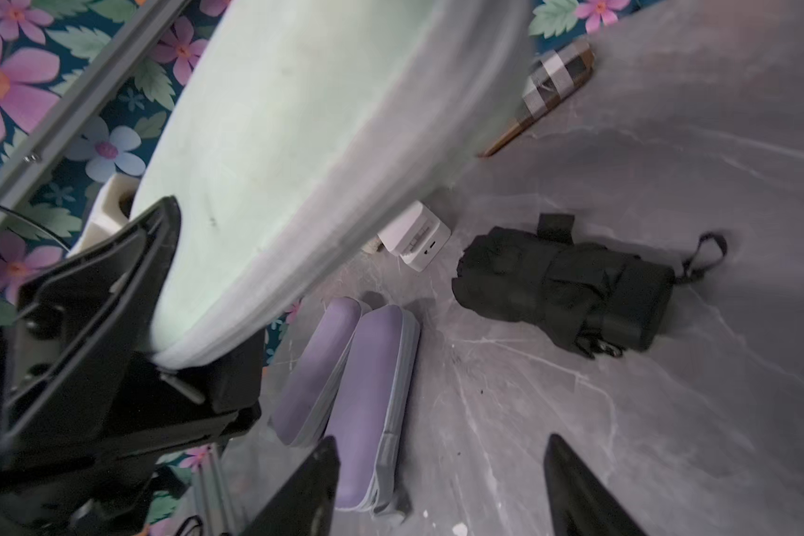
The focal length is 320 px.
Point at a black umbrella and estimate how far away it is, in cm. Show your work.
Position in the image: (562, 284)
Edge pixels: (578, 355), (592, 242)
Apparent span = √((592 - 578)² + (355 - 242)²) = 114 px
Real span ≈ 7.4 cm
Depth = focal length · real span / apparent span = 320 · 7.4 / 114 = 20.8 cm
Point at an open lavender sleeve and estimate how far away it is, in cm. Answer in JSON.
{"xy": [367, 378], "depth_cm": 31.0}
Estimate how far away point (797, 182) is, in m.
0.195
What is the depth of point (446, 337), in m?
0.328
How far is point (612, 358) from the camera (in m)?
0.220
